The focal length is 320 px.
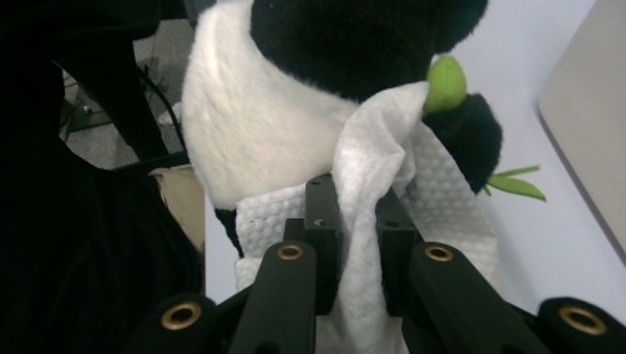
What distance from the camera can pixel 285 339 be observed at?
0.05 meters

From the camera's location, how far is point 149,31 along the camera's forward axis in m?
0.38

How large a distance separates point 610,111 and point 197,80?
25.1 centimetres

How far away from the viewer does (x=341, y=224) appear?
8.7 cm

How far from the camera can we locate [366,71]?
11.5 centimetres

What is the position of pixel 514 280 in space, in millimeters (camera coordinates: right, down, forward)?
(140, 72, 221)

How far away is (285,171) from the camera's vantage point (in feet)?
0.39

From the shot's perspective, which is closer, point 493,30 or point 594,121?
point 594,121

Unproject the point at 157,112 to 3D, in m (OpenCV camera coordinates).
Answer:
(-0.617, -0.255, 1.267)

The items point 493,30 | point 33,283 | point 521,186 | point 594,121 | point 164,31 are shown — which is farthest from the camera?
point 164,31

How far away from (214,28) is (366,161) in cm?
8.4

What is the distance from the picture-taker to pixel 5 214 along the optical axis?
28.5cm

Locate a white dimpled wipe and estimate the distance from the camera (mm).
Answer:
(378, 139), 90 mm

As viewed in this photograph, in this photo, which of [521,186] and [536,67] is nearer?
[521,186]

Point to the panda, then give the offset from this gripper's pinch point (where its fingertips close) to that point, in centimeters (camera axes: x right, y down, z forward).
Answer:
[251,126], offset (-3.3, -2.7, 1.7)

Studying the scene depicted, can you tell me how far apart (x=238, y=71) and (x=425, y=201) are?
86 millimetres

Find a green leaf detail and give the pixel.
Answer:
(445, 83)

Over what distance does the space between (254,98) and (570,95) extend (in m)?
0.24

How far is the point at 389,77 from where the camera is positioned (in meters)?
0.11

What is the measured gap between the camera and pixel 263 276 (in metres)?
0.06
